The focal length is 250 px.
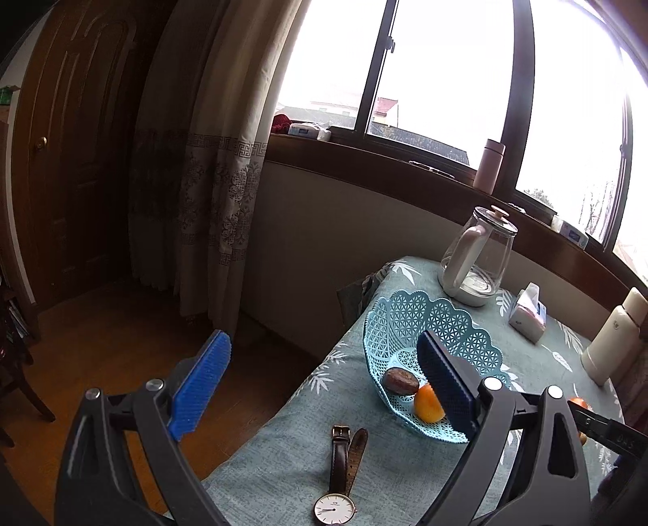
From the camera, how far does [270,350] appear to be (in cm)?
112.9

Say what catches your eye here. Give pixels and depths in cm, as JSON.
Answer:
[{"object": "basket", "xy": [405, 320], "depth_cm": 32.3}, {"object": "wristwatch", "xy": [340, 474], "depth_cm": 14.8}, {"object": "orange", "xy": [428, 403], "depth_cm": 21.0}, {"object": "dark fruit", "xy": [401, 381], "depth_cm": 23.1}]

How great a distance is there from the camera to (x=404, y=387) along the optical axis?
0.227m

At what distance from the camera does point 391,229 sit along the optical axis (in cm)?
74.0

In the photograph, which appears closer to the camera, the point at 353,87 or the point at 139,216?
the point at 353,87

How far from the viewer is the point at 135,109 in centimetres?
83.1

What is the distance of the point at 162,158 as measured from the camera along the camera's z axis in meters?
0.925

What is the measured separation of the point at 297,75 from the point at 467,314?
1065 mm

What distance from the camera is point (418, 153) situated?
736 mm

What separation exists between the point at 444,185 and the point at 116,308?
1620 mm

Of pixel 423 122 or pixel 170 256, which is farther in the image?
pixel 170 256

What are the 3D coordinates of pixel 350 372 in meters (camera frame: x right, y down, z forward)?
(0.033, 0.122, 0.265)

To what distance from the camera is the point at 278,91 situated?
2.274ft

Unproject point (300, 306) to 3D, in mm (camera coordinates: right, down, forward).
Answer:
(-89, 168, 1017)

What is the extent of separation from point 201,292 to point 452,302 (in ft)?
3.427

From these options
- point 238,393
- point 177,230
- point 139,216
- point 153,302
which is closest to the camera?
point 238,393

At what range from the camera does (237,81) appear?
685 millimetres

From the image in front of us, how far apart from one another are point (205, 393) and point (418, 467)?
21.8 centimetres
